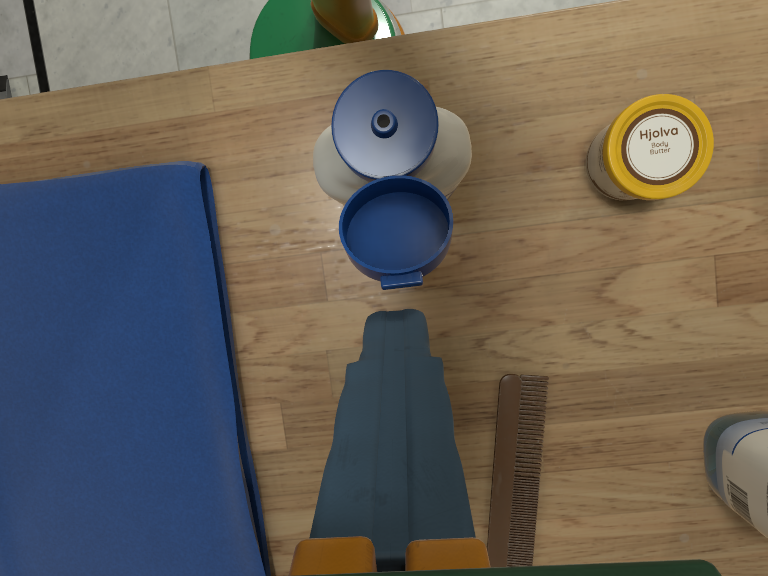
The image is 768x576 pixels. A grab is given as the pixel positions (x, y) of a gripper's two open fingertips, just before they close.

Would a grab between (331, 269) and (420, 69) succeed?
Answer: Yes

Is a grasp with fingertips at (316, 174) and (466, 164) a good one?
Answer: Yes

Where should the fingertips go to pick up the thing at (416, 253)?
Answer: [[320, 192], [468, 176]]

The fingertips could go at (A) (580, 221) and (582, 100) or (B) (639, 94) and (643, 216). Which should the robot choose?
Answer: B

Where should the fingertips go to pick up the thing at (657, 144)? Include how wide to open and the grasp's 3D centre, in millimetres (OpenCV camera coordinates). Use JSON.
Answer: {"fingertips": [[616, 98], [656, 212]], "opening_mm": 90, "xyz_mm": [189, -98, 336]}

